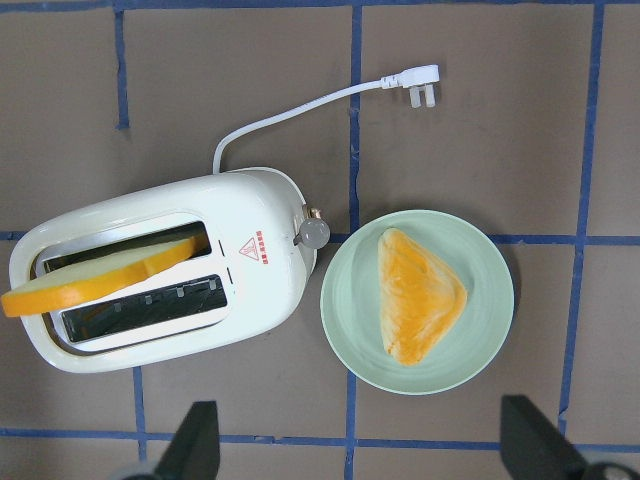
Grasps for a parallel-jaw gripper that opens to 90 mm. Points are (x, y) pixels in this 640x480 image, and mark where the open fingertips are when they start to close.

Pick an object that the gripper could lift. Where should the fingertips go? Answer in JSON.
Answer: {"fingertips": [[395, 64], [402, 117]]}

